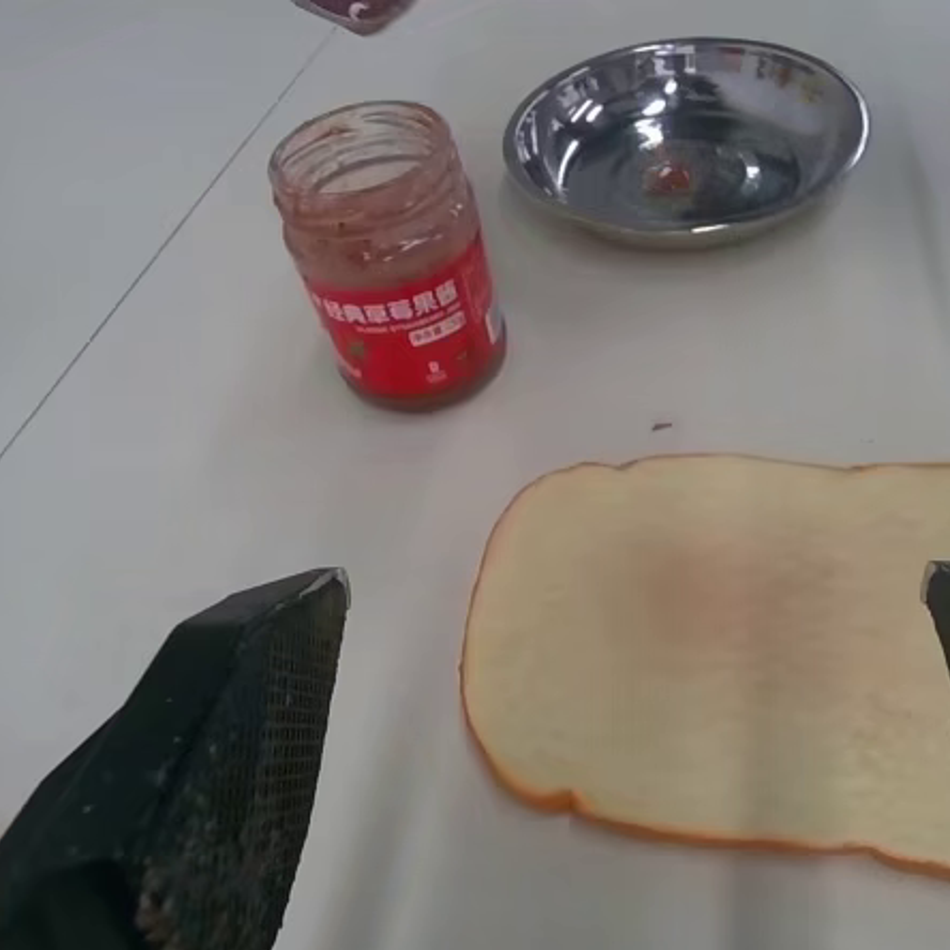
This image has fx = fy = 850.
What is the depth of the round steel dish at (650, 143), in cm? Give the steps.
Physical span ≈ 14.0 cm
Edges: (506, 143), (865, 143)
Apparent span = 865 − 506 = 359 px
Distance from the camera = focal length × physical span ÷ apparent span = 850 × 14.0 ÷ 359 = 33.1 cm
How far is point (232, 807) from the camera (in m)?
0.067
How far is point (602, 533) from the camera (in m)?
0.236
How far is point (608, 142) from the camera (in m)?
0.360
